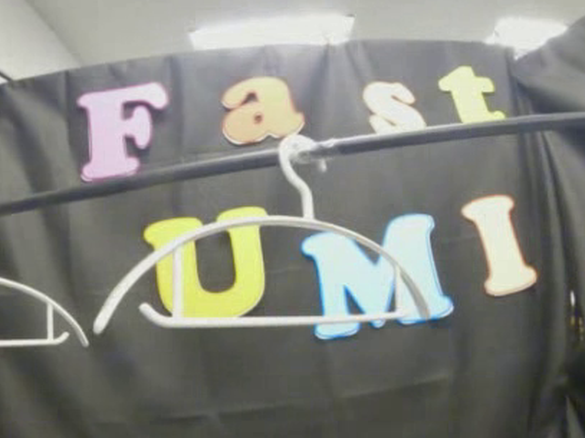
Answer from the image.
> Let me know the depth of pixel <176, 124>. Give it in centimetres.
about 125.9 cm
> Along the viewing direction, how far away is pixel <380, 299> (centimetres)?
about 119.5 cm
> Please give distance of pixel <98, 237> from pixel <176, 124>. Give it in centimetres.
about 42.9 cm
